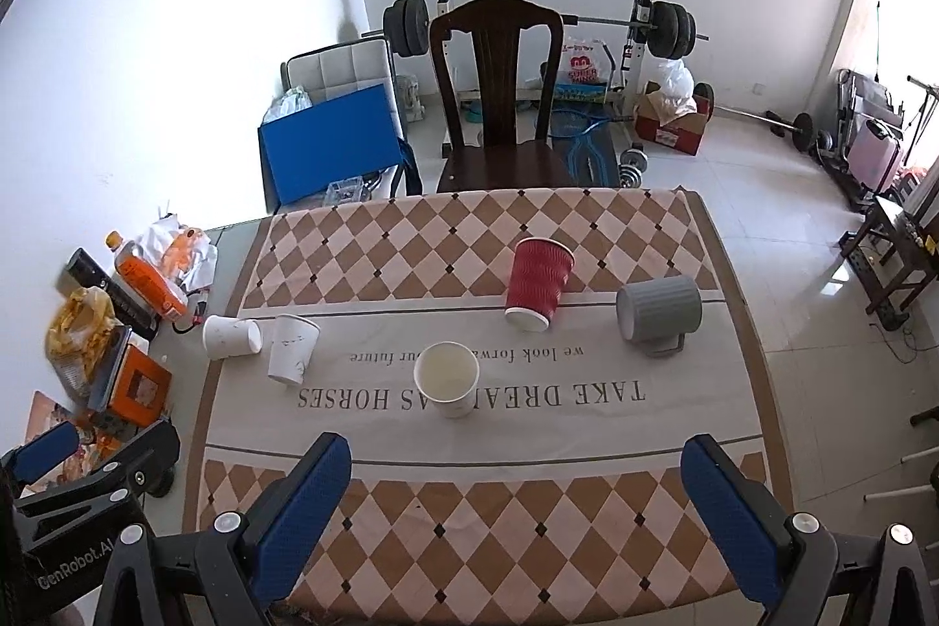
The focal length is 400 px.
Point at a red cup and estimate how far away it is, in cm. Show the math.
Position in the image: (539, 285)
Opposite edges: (530, 331), (547, 238)
Apparent size = sqrt((547 - 530)^2 + (331 - 238)^2) = 95 px
True size: about 13.3 cm
Depth = focal length * true size / apparent size = 400 * 13.3 / 95 = 56.0 cm
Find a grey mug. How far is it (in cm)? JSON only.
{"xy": [659, 311], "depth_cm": 50.7}
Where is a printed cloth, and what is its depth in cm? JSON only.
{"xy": [680, 401], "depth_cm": 52.0}
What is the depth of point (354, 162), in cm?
118.2
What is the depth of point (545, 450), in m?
0.491
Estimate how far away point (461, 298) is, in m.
0.610
